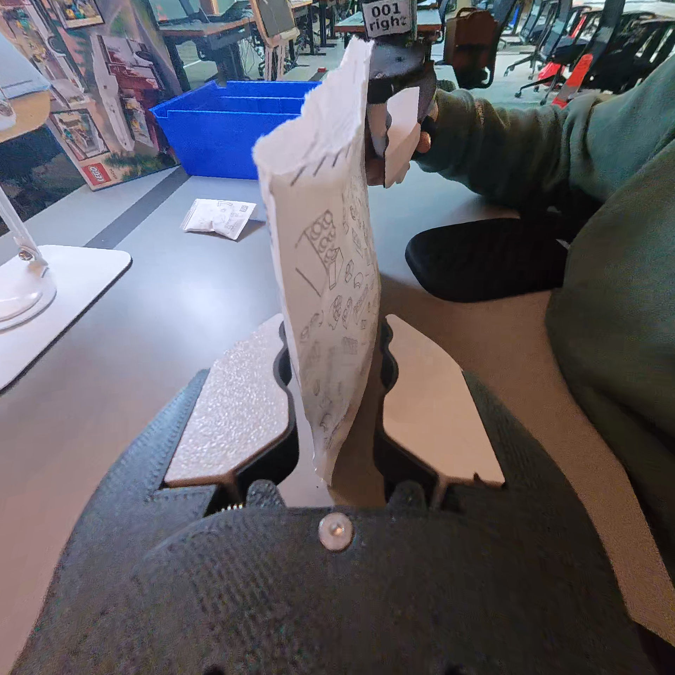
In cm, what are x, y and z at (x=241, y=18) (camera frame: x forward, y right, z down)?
(267.8, -90.6, -301.7)

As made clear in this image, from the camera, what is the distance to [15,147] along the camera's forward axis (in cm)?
156.6

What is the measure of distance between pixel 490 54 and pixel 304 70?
307.2cm

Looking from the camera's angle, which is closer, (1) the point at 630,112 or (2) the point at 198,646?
(2) the point at 198,646

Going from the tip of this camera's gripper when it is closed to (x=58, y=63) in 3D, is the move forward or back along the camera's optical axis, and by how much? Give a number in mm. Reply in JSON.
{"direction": "forward", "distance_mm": 263}

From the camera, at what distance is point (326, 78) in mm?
91

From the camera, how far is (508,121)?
342 mm

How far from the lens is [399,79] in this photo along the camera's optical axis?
0.808 ft

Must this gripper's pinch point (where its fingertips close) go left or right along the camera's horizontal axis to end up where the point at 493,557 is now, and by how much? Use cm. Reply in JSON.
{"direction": "right", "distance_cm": 2.6}

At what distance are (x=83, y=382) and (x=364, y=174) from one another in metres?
0.303

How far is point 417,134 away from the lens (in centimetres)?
23.1

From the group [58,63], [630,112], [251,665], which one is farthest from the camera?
[58,63]

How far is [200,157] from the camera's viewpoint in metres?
0.506

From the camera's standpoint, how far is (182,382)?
25.9 cm

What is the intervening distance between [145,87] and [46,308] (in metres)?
0.423

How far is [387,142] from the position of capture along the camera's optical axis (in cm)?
23.1

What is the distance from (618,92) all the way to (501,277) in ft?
12.076

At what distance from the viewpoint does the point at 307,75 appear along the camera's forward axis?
3981 mm

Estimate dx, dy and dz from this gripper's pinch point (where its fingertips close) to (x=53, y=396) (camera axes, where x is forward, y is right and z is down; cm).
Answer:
(11.0, -25.4, 6.2)

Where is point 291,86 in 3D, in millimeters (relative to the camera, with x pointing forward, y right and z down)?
(559, -90, -495)

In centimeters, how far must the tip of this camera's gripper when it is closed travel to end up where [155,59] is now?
63.6

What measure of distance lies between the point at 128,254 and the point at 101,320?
0.382 feet

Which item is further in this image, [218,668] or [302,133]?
[302,133]

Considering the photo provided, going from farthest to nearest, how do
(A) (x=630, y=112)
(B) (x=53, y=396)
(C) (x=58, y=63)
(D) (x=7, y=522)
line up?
(C) (x=58, y=63) → (A) (x=630, y=112) → (B) (x=53, y=396) → (D) (x=7, y=522)

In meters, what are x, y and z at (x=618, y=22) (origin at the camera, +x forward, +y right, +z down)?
(2.120, 2.104, -2.359)

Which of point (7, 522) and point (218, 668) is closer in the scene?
point (218, 668)

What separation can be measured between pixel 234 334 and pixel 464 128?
1.158 ft
